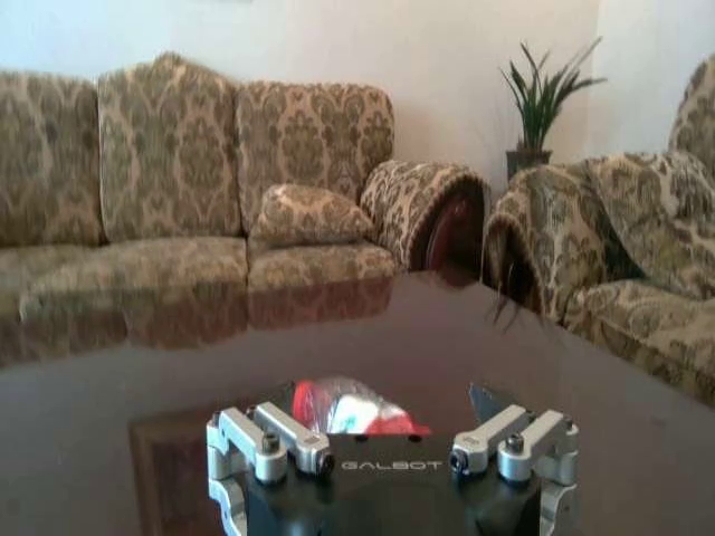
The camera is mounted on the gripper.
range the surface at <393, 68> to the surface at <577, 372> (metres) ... 1.82
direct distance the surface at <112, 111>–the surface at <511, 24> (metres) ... 2.13
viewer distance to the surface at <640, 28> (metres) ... 2.18
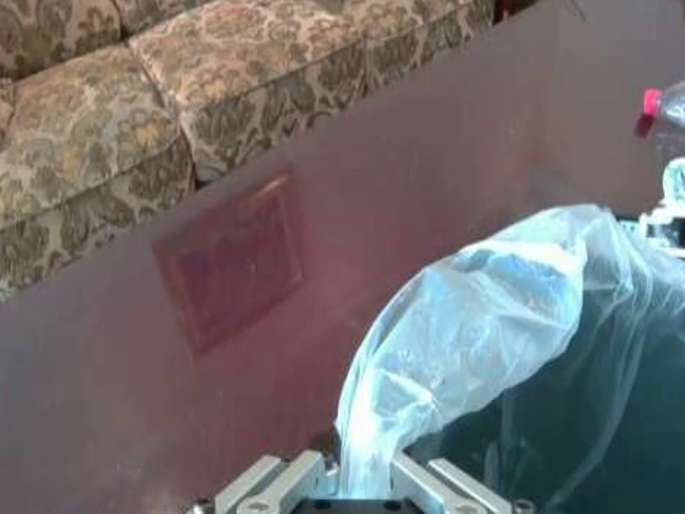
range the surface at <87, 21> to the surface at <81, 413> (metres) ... 1.21
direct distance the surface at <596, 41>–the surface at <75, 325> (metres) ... 1.12
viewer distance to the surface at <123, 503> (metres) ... 0.50
